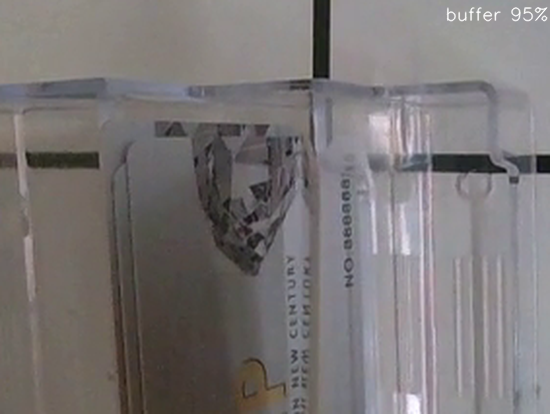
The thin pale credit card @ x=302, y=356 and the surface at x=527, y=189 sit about 6 centimetres from each other.
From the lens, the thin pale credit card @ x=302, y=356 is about 13 centimetres away.
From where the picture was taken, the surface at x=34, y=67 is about 20 centimetres away.
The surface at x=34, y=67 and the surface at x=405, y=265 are 11 centimetres apart.
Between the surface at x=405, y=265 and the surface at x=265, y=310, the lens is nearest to the surface at x=265, y=310.
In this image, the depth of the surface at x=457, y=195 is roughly 16 centimetres.
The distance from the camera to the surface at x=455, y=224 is 16 centimetres.
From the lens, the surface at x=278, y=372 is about 13 centimetres away.
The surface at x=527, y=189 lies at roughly 16 centimetres from the camera.
